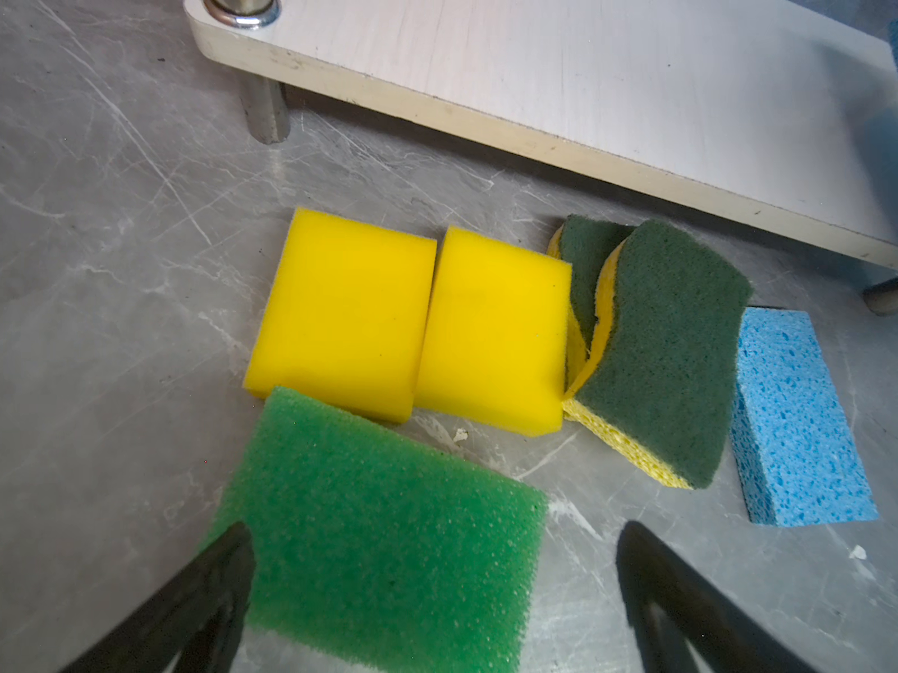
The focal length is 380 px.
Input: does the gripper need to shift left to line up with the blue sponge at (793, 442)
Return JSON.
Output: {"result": false}
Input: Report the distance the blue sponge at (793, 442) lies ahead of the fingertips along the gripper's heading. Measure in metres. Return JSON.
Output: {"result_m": 0.106}
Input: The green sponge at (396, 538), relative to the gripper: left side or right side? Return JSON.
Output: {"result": "left"}
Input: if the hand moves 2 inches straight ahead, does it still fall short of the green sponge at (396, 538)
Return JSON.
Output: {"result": false}
